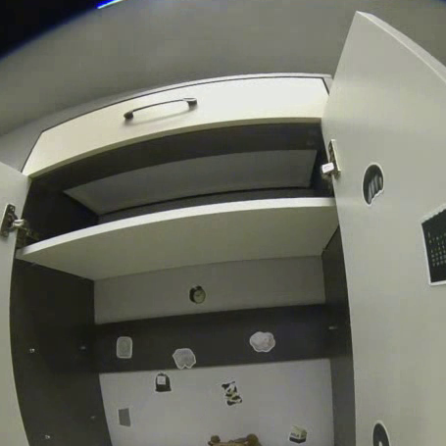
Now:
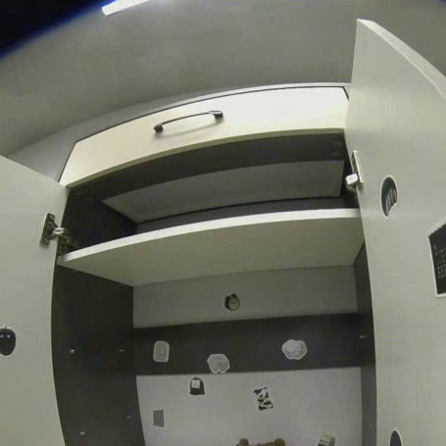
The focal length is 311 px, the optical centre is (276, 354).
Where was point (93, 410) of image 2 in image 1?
[58, 412]
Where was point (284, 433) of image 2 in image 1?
[255, 429]
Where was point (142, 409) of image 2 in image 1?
[107, 408]
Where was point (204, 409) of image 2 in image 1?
[171, 406]
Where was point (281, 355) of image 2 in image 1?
[249, 348]
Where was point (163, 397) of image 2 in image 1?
[128, 395]
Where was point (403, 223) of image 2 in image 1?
[389, 211]
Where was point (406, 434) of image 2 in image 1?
[393, 427]
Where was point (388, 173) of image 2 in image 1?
[373, 161]
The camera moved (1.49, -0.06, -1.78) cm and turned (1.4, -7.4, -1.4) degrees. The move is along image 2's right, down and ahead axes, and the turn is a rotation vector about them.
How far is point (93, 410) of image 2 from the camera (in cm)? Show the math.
Same point in image 1: (58, 412)
Lens distortion: too large to triangulate
Depth ≈ 52.1 cm
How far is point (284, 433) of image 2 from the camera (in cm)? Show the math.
Same point in image 1: (255, 429)
Lens distortion: too large to triangulate
Depth ≈ 65.3 cm
